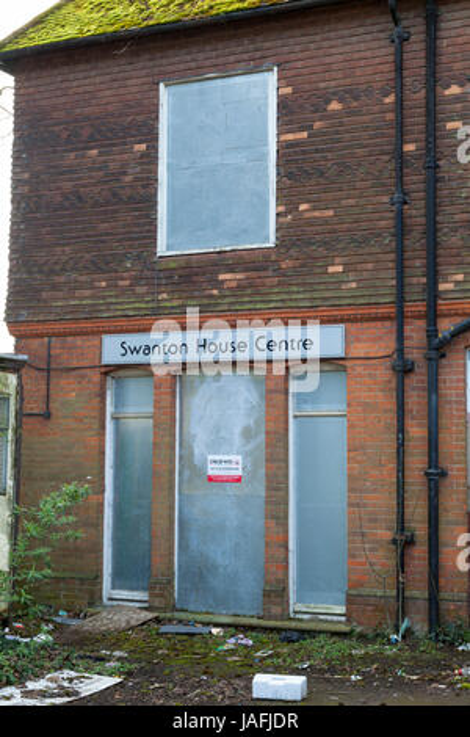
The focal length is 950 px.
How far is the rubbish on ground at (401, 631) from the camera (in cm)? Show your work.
Edges: (409, 620), (390, 643)
Actual size ≈ 33.4 cm
Size in pixels = √((409 - 390)² + (643 - 620)²) = 30 px
Depth = focal length × actual size / size in pixels = 950 × 33.4 / 30 = 1057.7 cm
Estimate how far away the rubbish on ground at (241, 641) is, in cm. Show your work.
Edges: (226, 640), (253, 642)
Actual size ≈ 30.2 cm
Size in pixels = √((253 - 226)² + (642 - 640)²) = 27 px
Depth = focal length × actual size / size in pixels = 950 × 30.2 / 27 = 1062.6 cm
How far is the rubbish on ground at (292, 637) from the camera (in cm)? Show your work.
Edges: (279, 637), (306, 637)
Actual size ≈ 30.8 cm
Size in pixels = 306 - 279 = 27 px
Depth = focal length × actual size / size in pixels = 950 × 30.8 / 27 = 1083.7 cm
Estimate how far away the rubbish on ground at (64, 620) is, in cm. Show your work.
Edges: (51, 618), (82, 620)
Actual size ≈ 38.2 cm
Size in pixels = √((82 - 51)² + (620 - 618)²) = 31 px
Depth = focal length × actual size / size in pixels = 950 × 38.2 / 31 = 1170.6 cm
